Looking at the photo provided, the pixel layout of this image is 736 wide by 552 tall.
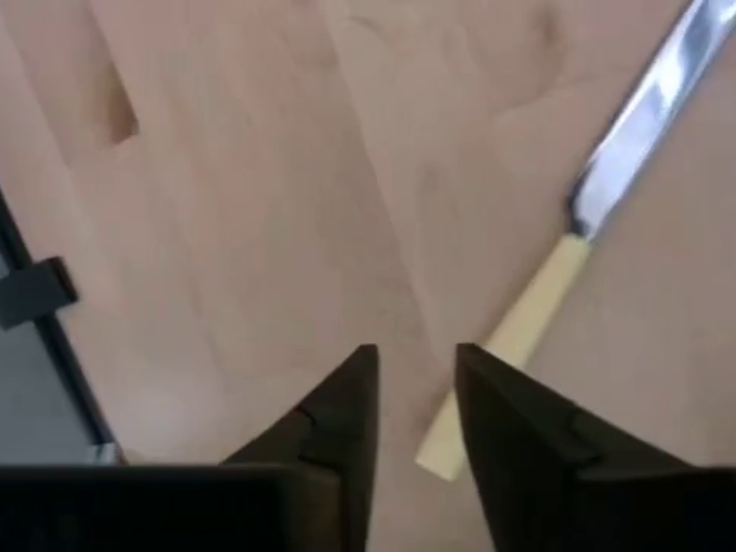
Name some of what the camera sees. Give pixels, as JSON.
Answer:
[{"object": "pale-yellow-handled knife", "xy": [511, 351]}]

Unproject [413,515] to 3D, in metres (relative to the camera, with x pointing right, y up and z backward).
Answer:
(0.021, -0.114, -0.233)

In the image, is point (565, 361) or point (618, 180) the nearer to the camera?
point (618, 180)

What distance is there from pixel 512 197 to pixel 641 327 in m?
0.069

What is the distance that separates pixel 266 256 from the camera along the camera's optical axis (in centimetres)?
22.0

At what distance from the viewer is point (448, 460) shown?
0.693ft

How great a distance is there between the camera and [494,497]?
0.081m

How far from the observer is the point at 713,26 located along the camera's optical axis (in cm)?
15.5

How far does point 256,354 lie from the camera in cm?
23.5

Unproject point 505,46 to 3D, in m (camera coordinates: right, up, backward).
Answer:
(0.048, 0.080, -0.173)

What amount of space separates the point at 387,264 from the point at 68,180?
0.533 feet

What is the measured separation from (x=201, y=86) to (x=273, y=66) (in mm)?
34

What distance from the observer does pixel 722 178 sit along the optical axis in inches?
6.51

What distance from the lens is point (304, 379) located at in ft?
0.758

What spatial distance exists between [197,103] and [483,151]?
4.80 inches

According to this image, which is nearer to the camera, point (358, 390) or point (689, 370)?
point (358, 390)

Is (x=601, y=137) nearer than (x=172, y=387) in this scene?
Yes

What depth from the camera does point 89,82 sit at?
0.726 feet
